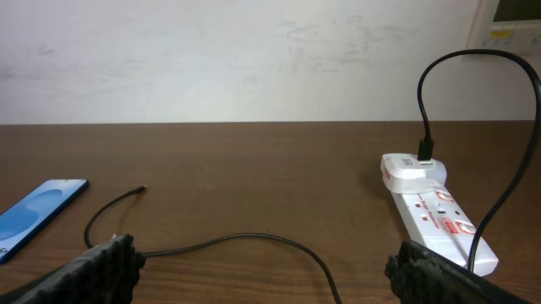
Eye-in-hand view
Getting the white adapter at (440, 228) to the phone at (29, 215) means moving it which way on screen, right or left?
Answer:
left
Hey, if I nudge the gripper 50 cm forward, are the fingertips going to end up short of the phone at (29, 215)? Answer yes or no.
Answer:
no
